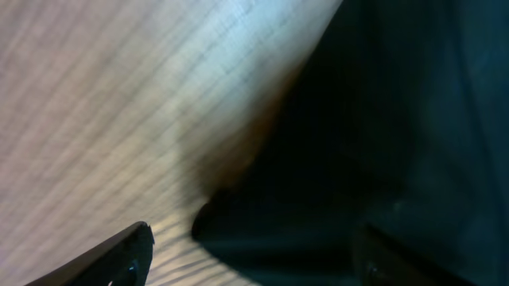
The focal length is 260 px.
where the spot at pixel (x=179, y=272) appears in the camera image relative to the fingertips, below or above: Below.
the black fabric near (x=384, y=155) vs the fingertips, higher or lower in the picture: Higher.
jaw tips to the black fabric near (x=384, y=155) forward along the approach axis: 3.2 centimeters.
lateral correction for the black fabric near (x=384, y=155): Right.
